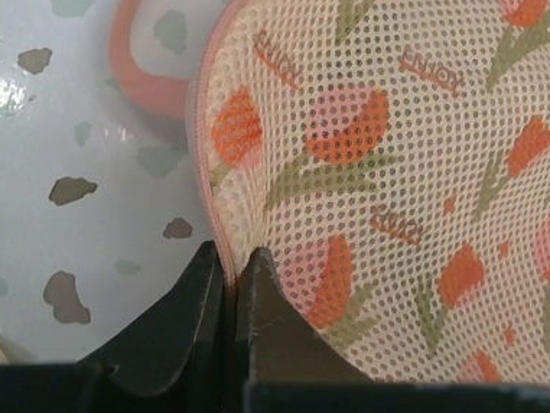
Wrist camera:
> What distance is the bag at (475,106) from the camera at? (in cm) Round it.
It's 18 cm away.
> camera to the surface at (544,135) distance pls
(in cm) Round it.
Approximately 20 cm.
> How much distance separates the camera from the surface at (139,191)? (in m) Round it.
0.19 m.
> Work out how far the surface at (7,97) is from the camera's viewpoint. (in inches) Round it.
Depth: 7 in.
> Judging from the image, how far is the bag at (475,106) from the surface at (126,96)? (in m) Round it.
It comes to 0.12 m.
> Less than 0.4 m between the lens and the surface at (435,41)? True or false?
True.
